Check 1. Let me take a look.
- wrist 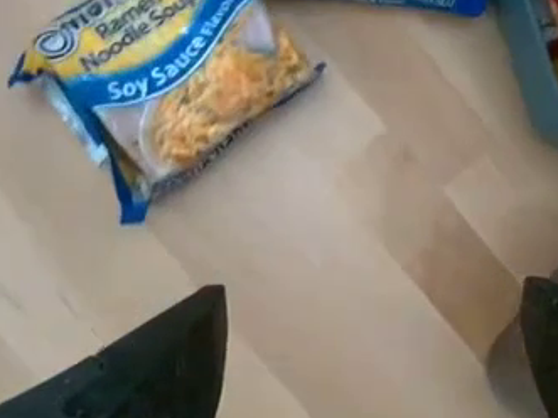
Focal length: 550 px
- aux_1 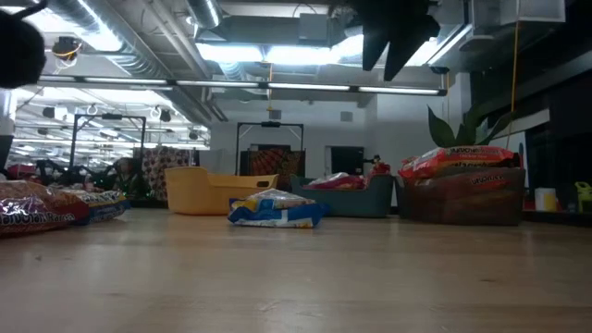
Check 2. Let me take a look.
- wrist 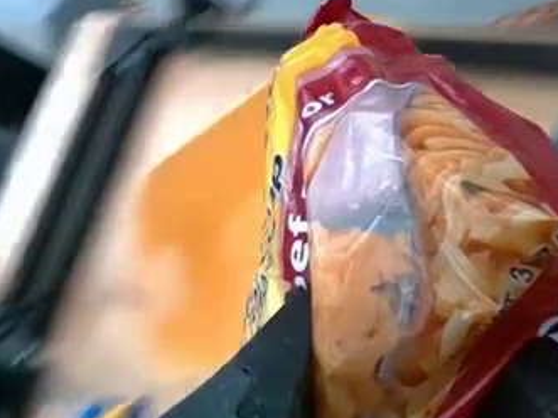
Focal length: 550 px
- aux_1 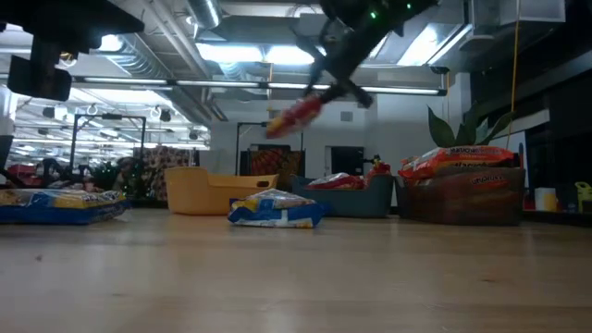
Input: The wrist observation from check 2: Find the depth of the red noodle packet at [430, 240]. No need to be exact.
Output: 7 cm
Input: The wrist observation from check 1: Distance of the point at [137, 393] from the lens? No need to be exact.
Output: 7 cm
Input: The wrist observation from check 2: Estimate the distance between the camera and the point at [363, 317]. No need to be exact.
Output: 8 cm
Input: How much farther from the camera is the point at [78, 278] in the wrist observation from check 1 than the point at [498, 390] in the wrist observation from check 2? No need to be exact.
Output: 23 cm
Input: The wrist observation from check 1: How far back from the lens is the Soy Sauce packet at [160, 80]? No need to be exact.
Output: 28 cm
